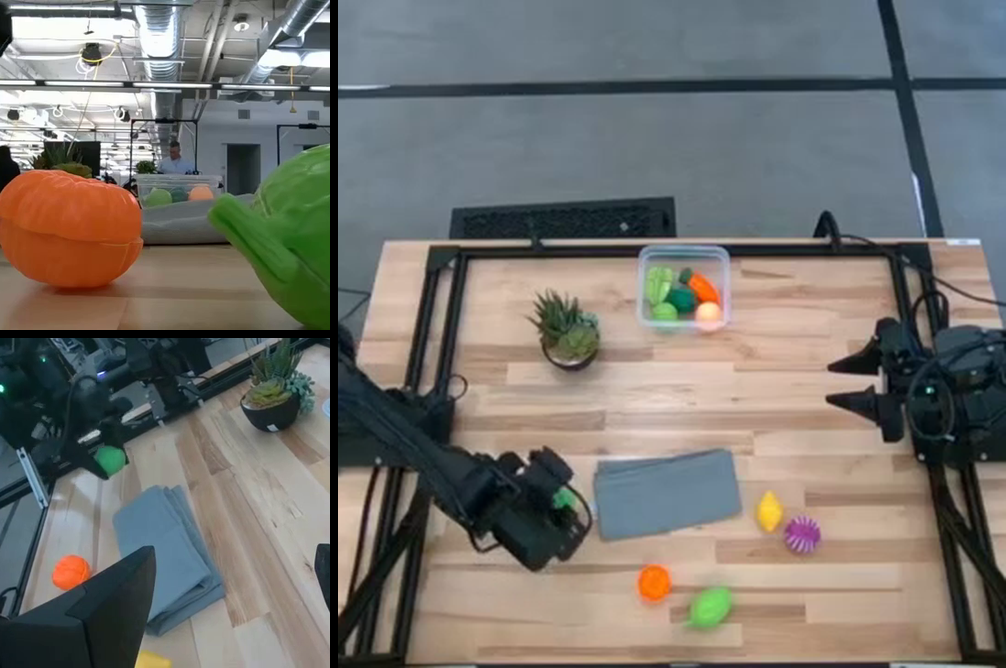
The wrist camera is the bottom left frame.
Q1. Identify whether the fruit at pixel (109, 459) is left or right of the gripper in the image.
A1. left

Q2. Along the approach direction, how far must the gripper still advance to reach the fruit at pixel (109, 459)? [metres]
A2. around 0.383 m

